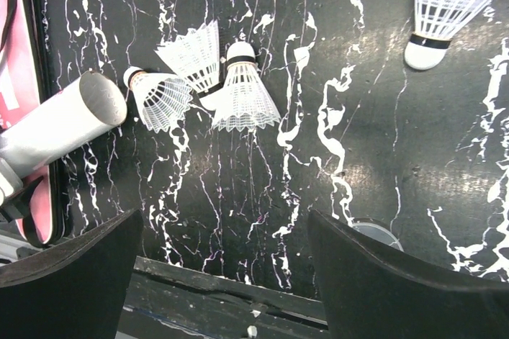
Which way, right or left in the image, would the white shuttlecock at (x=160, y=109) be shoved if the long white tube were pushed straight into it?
Right
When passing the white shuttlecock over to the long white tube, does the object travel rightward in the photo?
No
